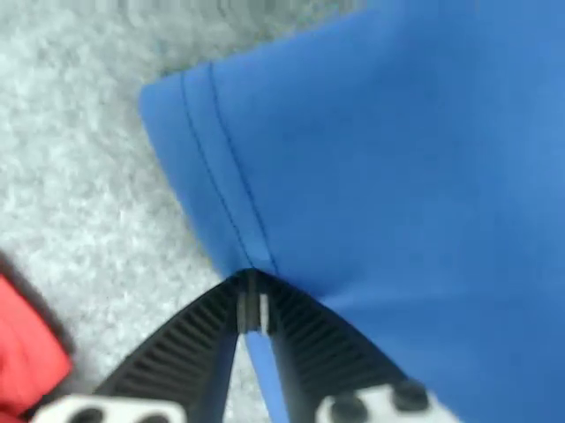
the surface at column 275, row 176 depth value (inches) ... 4.9
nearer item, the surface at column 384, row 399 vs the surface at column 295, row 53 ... surface at column 384, row 399
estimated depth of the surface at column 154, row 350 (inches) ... 3.7
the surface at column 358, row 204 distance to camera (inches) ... 4.8
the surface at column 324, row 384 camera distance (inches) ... 3.4
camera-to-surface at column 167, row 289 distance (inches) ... 6.2
